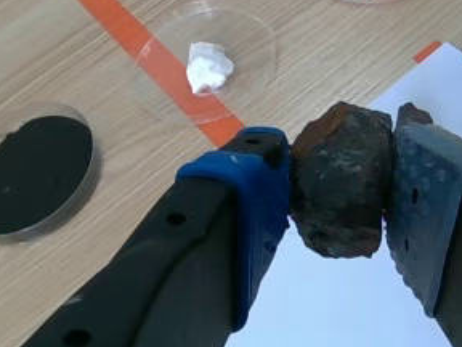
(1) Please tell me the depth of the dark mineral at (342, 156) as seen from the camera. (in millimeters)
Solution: 135 millimeters
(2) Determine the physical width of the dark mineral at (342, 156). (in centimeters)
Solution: 2.2 centimeters
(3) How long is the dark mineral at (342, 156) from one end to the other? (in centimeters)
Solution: 3.4 centimeters
